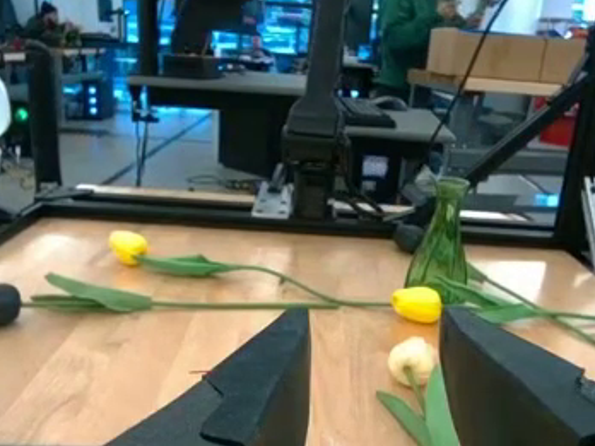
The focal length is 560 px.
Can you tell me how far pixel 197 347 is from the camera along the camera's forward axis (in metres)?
0.464

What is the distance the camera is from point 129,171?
14.158 feet

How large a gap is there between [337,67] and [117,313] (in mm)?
421

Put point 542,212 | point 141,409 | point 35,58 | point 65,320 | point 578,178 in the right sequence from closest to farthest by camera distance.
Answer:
point 141,409 → point 65,320 → point 578,178 → point 542,212 → point 35,58

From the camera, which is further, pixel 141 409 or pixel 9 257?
pixel 9 257

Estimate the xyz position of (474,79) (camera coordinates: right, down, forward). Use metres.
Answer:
(0.730, -0.590, 2.269)

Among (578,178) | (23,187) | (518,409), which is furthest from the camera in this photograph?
(23,187)

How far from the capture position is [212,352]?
45.6cm

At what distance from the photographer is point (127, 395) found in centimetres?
39.4

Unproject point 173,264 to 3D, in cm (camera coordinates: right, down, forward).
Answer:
(-13.2, 4.5, 60.2)

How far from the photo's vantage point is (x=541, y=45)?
2317 mm

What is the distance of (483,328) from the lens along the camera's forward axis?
0.297 feet

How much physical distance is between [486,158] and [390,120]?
2.063ft

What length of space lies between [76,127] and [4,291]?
5883mm

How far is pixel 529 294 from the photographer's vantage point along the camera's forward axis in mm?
604

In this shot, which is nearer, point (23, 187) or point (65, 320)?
point (65, 320)

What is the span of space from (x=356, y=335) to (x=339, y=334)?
0.016m

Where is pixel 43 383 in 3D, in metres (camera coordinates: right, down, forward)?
(-0.183, 0.116, 0.403)

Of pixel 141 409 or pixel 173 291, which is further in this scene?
pixel 173 291

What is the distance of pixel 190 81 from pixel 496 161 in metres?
0.840

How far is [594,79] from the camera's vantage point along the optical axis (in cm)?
69.6

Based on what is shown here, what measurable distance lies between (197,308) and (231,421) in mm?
477

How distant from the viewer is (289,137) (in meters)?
0.732
